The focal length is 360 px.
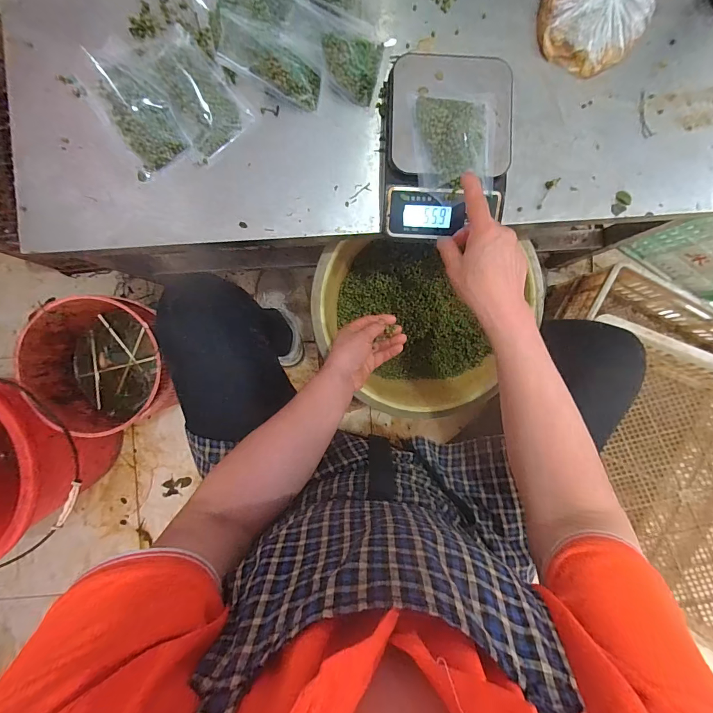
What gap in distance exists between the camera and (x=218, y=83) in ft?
1.531

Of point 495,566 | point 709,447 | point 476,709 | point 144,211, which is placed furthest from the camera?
point 709,447

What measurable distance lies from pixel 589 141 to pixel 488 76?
0.565 ft

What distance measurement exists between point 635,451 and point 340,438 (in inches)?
26.46

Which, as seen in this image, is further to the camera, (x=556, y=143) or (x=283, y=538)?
(x=556, y=143)

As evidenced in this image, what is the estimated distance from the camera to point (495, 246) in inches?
13.97

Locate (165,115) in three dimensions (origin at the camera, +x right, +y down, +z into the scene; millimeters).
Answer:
(-243, -307, 459)

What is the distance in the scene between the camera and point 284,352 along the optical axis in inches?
32.73

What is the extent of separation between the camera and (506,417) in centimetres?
37.0

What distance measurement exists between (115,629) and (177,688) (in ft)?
0.177

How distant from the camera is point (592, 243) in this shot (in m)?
0.727

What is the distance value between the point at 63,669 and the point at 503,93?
632 millimetres

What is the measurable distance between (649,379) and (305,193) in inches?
31.25

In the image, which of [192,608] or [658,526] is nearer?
[192,608]

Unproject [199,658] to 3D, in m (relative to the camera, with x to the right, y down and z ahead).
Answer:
(-0.089, 0.171, 0.204)

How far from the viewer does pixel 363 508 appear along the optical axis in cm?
34.5

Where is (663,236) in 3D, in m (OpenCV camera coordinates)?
(0.737, -0.289, 0.867)

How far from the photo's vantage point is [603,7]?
0.459 m

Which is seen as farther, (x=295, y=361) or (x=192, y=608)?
(x=295, y=361)

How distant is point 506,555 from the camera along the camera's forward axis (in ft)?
1.466

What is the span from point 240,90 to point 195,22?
108 millimetres

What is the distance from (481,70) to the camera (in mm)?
440

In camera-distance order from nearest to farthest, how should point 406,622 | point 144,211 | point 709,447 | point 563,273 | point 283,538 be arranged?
1. point 406,622
2. point 283,538
3. point 144,211
4. point 709,447
5. point 563,273
